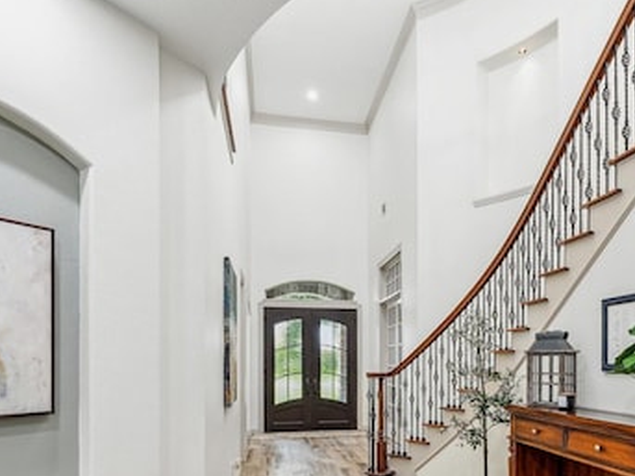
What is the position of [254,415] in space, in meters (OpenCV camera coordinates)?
(-0.99, 2.87, 8.92)

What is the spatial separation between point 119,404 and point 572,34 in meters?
4.85

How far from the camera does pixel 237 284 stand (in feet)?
19.1

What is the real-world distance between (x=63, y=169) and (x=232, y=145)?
265cm

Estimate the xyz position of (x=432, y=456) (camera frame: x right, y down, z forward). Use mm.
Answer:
(1040, 1975, 4826)

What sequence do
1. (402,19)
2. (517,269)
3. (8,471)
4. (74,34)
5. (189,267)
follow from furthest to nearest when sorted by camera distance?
(402,19) > (517,269) > (189,267) > (74,34) > (8,471)

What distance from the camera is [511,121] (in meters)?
5.91

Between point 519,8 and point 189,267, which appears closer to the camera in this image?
point 189,267

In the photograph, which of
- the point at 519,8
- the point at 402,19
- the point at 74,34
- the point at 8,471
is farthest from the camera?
the point at 402,19

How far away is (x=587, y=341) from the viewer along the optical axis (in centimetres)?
321

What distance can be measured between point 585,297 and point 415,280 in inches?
122

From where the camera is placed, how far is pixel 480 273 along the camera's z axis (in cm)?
580

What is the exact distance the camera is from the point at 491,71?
6139 millimetres

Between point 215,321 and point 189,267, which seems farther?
point 215,321

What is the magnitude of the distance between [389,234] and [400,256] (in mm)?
586

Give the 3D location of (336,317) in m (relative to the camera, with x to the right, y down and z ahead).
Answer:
(0.33, 1.35, 9.34)

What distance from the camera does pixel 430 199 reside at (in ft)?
20.6

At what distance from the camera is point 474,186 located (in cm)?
603

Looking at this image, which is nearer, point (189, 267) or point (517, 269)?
point (189, 267)

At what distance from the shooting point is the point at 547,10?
17.8 feet

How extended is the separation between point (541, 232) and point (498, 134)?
6.88 feet

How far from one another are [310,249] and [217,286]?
19.0 ft

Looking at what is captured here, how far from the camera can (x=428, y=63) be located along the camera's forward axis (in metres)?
6.53
